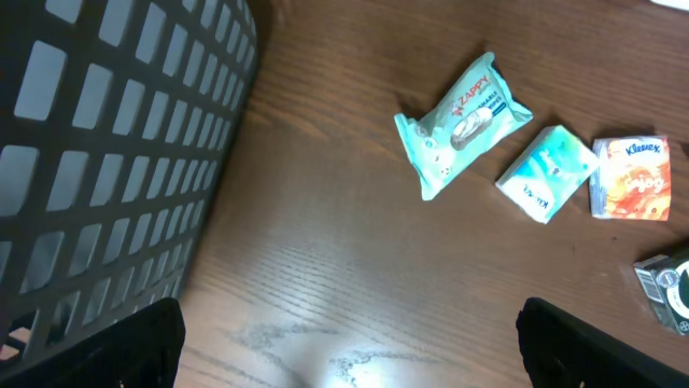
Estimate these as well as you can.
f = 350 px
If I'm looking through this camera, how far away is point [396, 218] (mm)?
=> roughly 343 mm
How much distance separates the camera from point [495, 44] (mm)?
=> roughly 330 mm
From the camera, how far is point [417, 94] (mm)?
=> roughly 337 mm
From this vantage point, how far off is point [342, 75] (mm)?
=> roughly 342 mm
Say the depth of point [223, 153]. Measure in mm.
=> roughly 338 mm
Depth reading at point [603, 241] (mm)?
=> roughly 329 mm
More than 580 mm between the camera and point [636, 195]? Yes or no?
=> no
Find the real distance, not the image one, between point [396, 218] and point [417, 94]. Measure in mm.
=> roughly 121 mm
